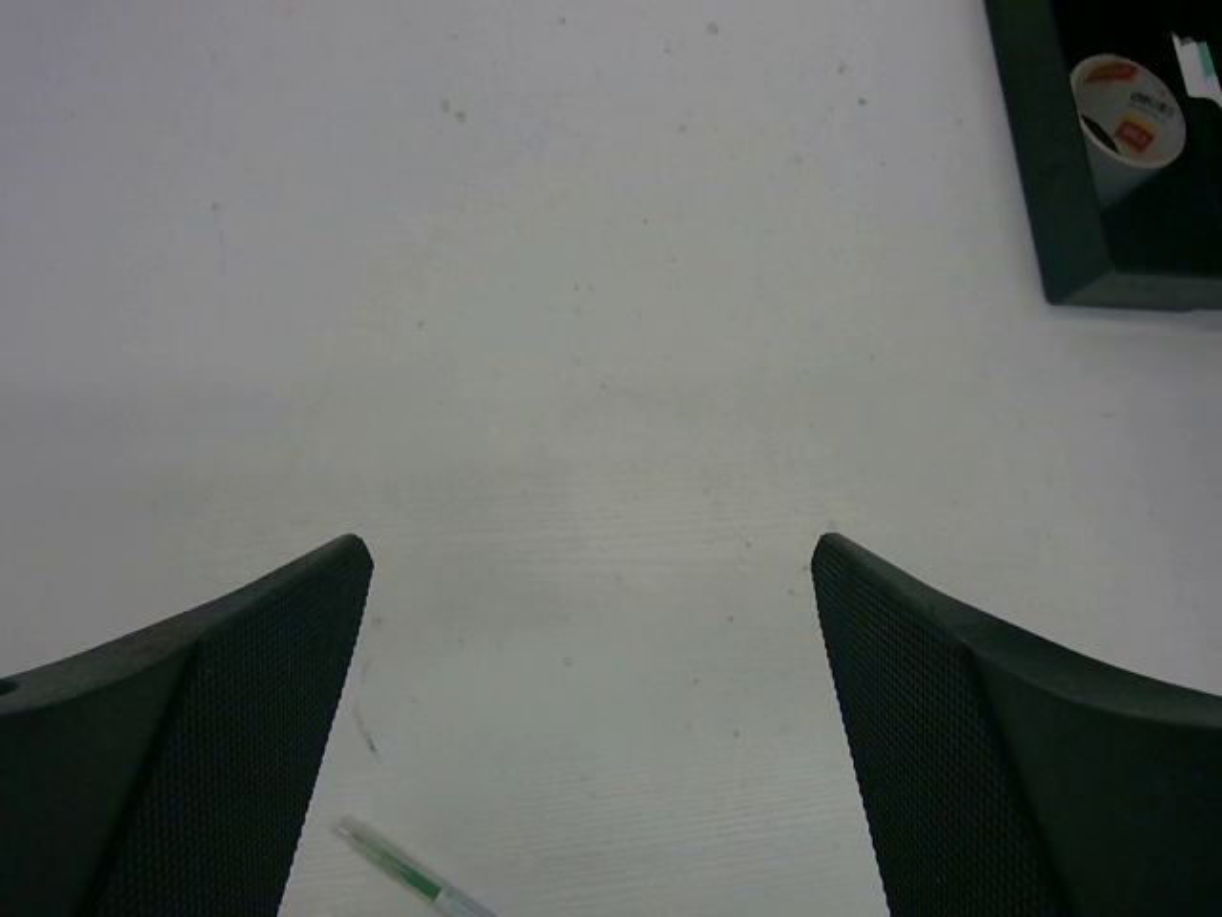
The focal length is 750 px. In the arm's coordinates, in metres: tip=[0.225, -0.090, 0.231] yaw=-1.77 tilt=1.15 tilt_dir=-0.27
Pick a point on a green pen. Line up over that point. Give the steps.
Green pen: at (363, 839)
Going straight down, the gripper lands at: (526, 651)
Gap right in the image ≈ -0.067 m
Gap up in the image ≈ -0.081 m
Image right, in the arm's axes = (cos(yaw), sin(yaw)) = (cos(-1.77), sin(-1.77)) = (-0.198, -0.980)
Image up, in the arm's axes = (-sin(yaw), cos(yaw)) = (0.980, -0.198)
Move = gap right * image right + gap up * image up = -0.067 * (-0.198, -0.980) + (-0.081) * (0.980, -0.198) = (-0.066, 0.082) m
New position = tip + move = (0.225, -0.090) + (-0.066, 0.082) = (0.159, -0.008) m
Distance to move = sqrt((-0.066)^2 + 0.082^2) = 0.105 m
Already lined up (within 0.02 m)? 0.105 >= 0.02, so no
